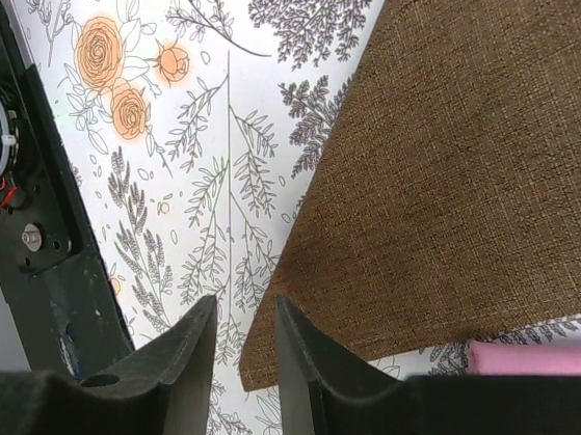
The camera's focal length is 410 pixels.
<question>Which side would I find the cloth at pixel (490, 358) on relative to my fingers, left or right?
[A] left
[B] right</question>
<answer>B</answer>
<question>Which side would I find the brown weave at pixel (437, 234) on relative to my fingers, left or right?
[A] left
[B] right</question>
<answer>B</answer>
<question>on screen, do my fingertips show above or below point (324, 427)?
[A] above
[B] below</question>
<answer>A</answer>
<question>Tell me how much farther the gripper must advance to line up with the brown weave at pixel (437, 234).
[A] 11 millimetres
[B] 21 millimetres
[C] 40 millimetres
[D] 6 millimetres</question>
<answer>B</answer>
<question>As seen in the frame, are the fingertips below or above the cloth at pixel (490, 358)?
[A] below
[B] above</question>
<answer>B</answer>
